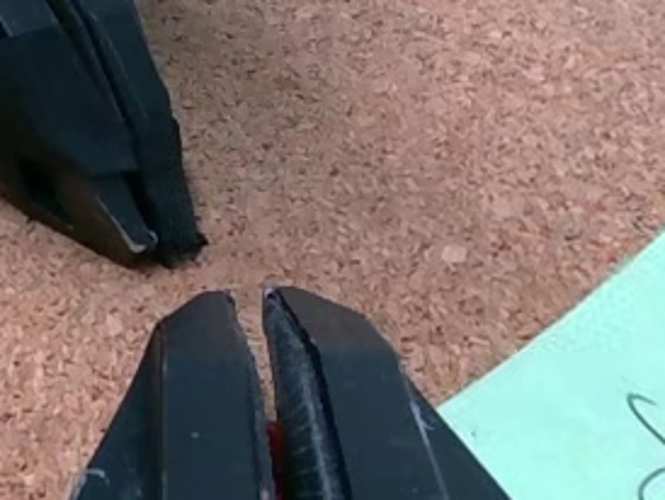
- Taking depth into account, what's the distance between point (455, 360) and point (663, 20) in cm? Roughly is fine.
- roughly 8cm
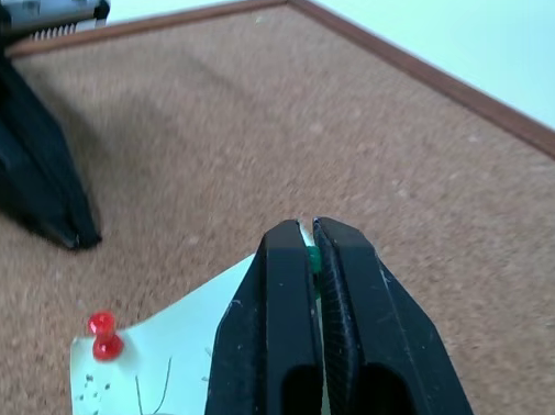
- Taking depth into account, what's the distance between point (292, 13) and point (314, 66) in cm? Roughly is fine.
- roughly 8cm
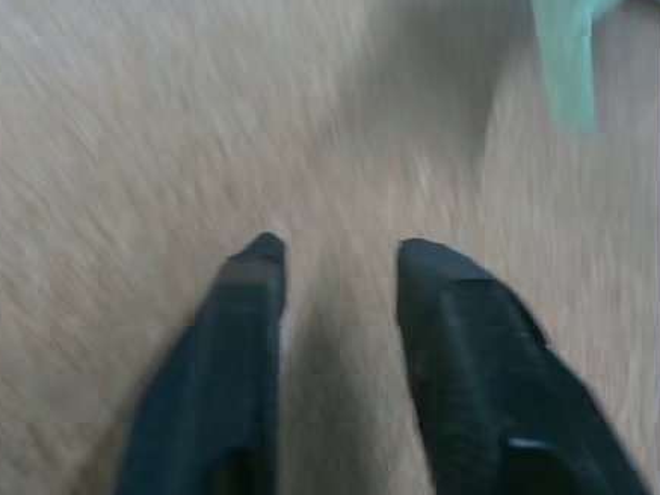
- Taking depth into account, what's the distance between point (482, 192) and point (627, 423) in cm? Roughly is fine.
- roughly 7cm
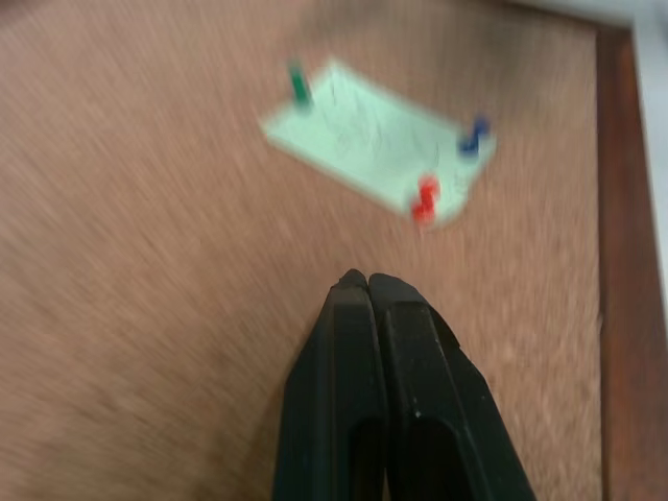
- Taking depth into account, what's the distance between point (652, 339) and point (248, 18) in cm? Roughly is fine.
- roughly 21cm
